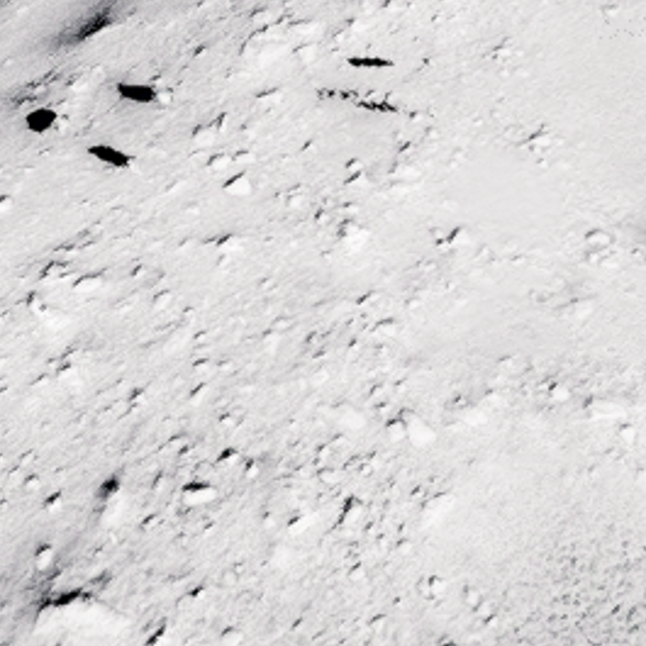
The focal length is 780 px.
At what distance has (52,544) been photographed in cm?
173

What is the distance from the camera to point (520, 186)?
2.13 metres

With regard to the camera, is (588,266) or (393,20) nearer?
(588,266)

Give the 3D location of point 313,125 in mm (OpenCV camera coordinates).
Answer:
(-27, -637, 2416)

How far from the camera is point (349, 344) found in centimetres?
190

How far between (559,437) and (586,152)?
92 cm

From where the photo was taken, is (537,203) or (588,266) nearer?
(588,266)

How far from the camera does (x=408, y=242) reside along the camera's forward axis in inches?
81.5

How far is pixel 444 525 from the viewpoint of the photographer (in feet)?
5.26

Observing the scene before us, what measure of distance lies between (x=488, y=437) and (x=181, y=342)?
79cm

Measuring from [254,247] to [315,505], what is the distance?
770 millimetres

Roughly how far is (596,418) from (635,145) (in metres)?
0.90

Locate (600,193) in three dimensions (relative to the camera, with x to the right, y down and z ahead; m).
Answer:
(0.76, -0.36, 2.06)

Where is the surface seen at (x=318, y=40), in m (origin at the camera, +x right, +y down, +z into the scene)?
(-0.01, -0.99, 2.60)

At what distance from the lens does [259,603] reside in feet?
5.18

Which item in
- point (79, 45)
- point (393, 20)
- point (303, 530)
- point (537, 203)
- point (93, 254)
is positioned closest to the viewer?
point (303, 530)

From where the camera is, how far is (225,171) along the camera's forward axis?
2.36 m

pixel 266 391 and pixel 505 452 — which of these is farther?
pixel 266 391

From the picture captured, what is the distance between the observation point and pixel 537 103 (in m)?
2.28

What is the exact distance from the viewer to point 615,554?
4.96 feet

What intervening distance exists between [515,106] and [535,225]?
48cm

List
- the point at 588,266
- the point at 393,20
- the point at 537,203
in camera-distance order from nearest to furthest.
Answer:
the point at 588,266 < the point at 537,203 < the point at 393,20

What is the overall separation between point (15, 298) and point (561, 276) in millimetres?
1448
